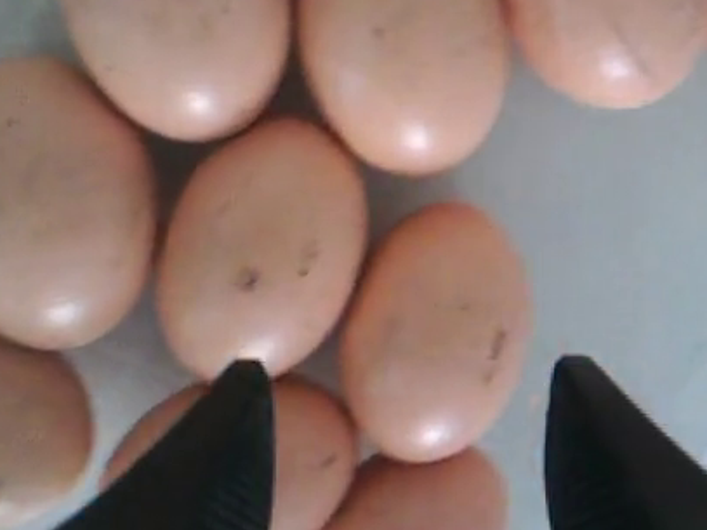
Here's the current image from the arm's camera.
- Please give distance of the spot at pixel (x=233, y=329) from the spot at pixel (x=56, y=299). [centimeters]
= 3.3
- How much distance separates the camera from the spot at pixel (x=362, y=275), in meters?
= 0.191
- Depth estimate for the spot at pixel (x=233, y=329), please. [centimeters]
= 17.2
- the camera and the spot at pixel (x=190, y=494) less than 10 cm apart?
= yep
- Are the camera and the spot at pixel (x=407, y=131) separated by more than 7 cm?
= yep
